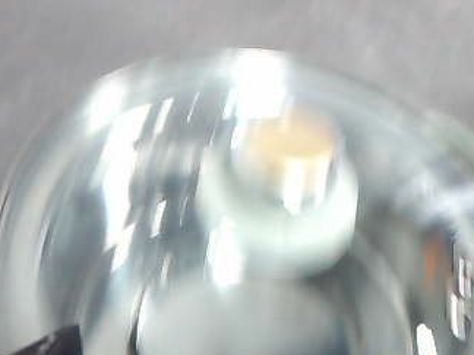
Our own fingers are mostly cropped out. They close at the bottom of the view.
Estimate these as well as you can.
Question: How far ahead along the tool axis is the lid near (252, 282) from the TCP, in centimeters? Reply in plain English.
Answer: The forward distance from the fingertips along the tool axis to the lid near (252, 282) is 28.4 cm.

Question: How far must I translate sideways so my jaws align with the lid near (252, 282), in centimeters? Reply in plain English.
Answer: The left/right gap between the gripper fingers and the lid near (252, 282) measures 3.7 cm left.

